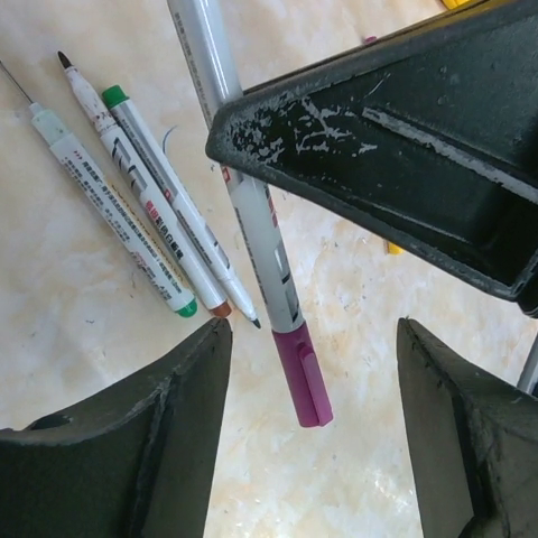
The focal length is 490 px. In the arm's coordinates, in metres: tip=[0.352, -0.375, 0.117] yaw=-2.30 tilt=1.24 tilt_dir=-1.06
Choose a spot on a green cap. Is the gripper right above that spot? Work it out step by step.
Green cap: at (114, 95)
Spot straight below the gripper: (313, 331)
Offset right in the picture ~ -0.037 m
Offset up in the picture ~ 0.106 m
Picture right, in the arm's axes = (cos(yaw), sin(yaw)) = (cos(-2.30), sin(-2.30)) = (-0.666, -0.746)
Picture up, in the arm's axes = (-sin(yaw), cos(yaw)) = (0.746, -0.666)
Move = offset right * picture right + offset up * picture up = -0.037 * (-0.666, -0.746) + 0.106 * (0.746, -0.666) = (0.104, -0.043) m
New position = tip + move = (0.352, -0.375) + (0.104, -0.043) = (0.456, -0.418) m
Distance to move = sqrt(0.104**2 + (-0.043)**2) = 0.113 m
Lined up (within 0.02 m)? 0.113 >= 0.02, so no
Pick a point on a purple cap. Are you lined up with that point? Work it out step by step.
Purple cap: at (293, 342)
Spot straight below the gripper: (313, 331)
Offset right in the picture ~ -0.007 m
Offset up in the picture ~ -0.004 m
Picture right, in the arm's axes = (cos(yaw), sin(yaw)) = (cos(-2.30), sin(-2.30)) = (-0.666, -0.746)
Picture up, in the arm's axes = (-sin(yaw), cos(yaw)) = (0.746, -0.666)
Move = offset right * picture right + offset up * picture up = -0.007 * (-0.666, -0.746) + (-0.004) * (0.746, -0.666) = (0.002, 0.008) m
New position = tip + move = (0.352, -0.375) + (0.002, 0.008) = (0.354, -0.367) m
Distance to move = sqrt(0.002**2 + 0.008**2) = 0.008 m
Lined up (within 0.02 m)? 0.008 < 0.02, so yes
